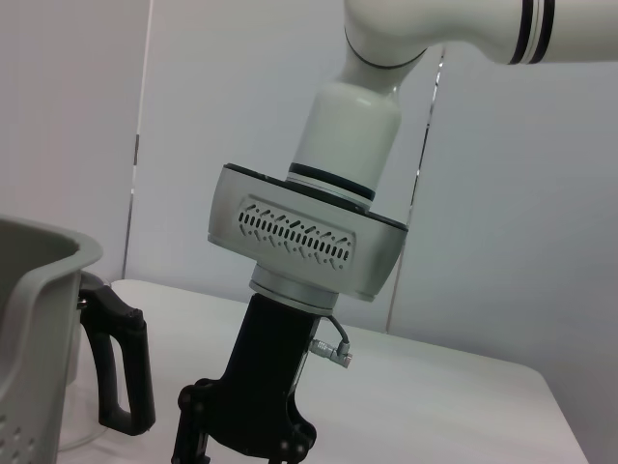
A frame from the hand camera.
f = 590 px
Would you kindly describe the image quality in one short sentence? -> The image is slightly soft and grainy, but the main objects are clear.
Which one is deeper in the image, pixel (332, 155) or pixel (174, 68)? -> Pixel (174, 68).
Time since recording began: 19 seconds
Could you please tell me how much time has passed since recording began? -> 19 seconds have passed since recording began.
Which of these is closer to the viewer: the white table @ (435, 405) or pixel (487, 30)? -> Pixel (487, 30).
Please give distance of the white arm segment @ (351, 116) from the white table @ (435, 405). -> 38.3 centimeters.
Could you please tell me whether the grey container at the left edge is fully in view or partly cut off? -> Partly cut off
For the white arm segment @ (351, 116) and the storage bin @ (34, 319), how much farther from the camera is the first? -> 12.7 centimeters.
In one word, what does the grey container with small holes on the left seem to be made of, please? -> Plastic
